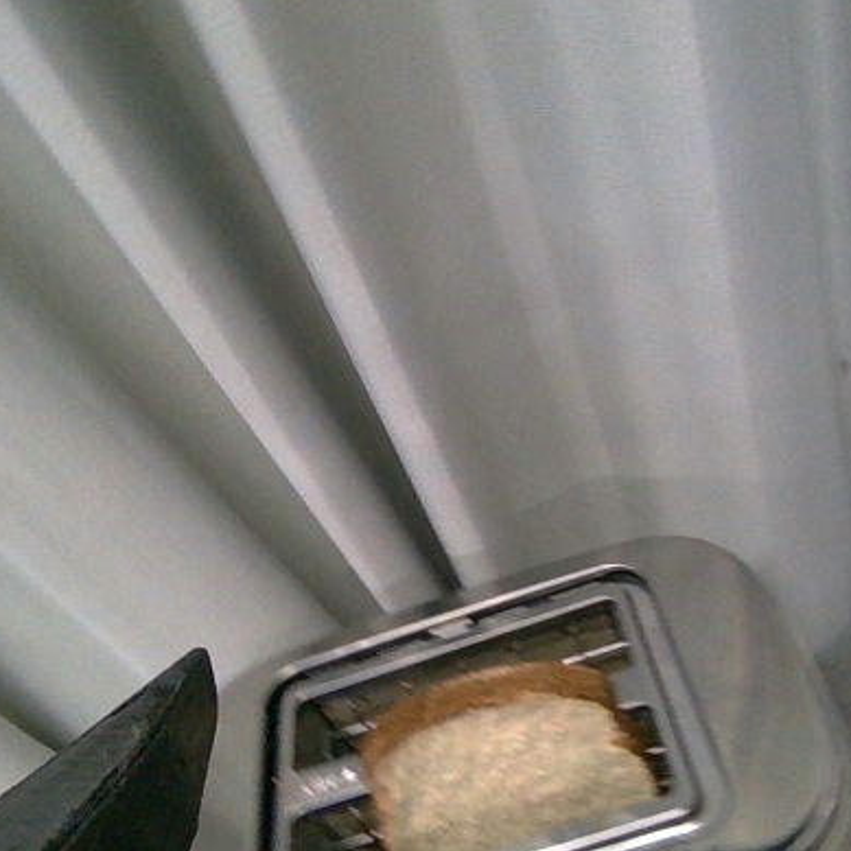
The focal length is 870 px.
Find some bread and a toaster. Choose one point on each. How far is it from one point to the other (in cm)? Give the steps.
Bread: at (493, 784), depth: about 29.5 cm
Toaster: at (747, 709), depth: about 29.5 cm
Offset in the image plane: about 9.0 cm
Depth offset = 29.5 - 29.5 = 0.0 cm
Total distance = sqrt(offset in the image plane^2 + depth offset^2) = sqrt(9.0^2 + 0.0^2) = 9.0 cm
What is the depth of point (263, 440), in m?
0.382
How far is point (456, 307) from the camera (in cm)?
39.5
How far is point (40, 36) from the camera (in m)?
0.278
